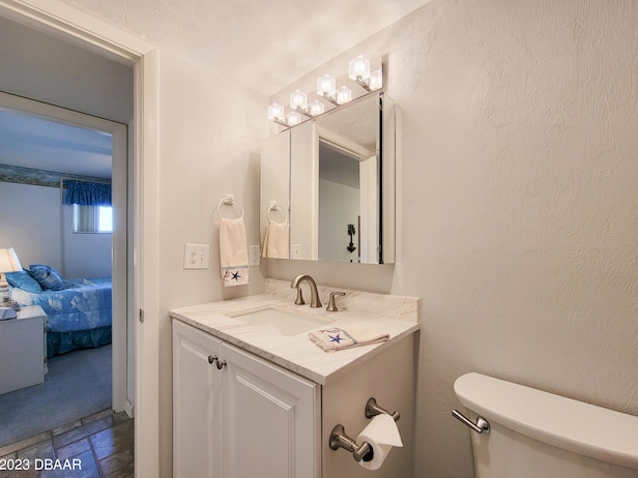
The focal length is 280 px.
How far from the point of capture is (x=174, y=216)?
4.23ft

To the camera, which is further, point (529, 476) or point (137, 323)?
point (137, 323)

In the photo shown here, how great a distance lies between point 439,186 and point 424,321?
0.53m

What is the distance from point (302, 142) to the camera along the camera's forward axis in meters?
1.45

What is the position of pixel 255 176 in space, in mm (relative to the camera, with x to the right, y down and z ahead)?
(-376, -371, 1631)

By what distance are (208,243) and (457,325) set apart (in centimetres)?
119

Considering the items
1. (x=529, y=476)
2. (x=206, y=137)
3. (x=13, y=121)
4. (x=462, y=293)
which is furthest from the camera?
(x=13, y=121)

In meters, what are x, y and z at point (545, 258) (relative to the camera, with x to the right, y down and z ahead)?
(0.69, 0.06, 0.84)

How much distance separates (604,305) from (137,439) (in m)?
1.76

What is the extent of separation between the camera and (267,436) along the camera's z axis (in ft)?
2.62

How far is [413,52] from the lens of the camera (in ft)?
3.70

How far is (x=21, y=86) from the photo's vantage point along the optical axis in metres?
1.61

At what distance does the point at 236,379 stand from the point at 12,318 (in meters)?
2.62

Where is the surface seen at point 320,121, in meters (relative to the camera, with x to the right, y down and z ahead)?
(0.01, -0.59, 1.38)

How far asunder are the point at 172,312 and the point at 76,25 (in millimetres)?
1185

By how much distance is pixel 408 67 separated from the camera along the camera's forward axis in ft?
3.75

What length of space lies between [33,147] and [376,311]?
456 centimetres

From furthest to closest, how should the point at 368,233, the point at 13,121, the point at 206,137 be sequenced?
the point at 13,121
the point at 206,137
the point at 368,233

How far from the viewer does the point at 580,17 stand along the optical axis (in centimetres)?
80

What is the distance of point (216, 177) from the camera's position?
1448mm

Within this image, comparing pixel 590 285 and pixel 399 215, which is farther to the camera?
pixel 399 215

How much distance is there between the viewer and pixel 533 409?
28.7 inches
